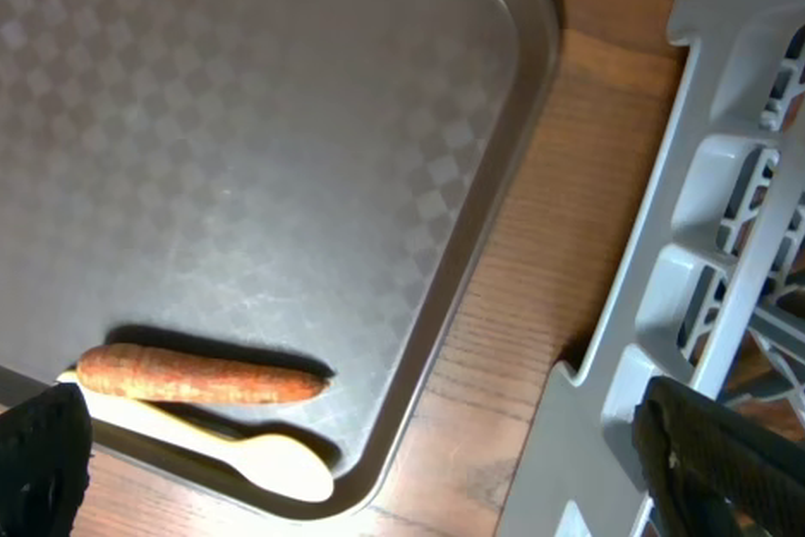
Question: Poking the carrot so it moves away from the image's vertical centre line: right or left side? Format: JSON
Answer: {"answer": "right"}

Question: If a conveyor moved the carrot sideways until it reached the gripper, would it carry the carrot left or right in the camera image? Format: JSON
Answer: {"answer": "right"}

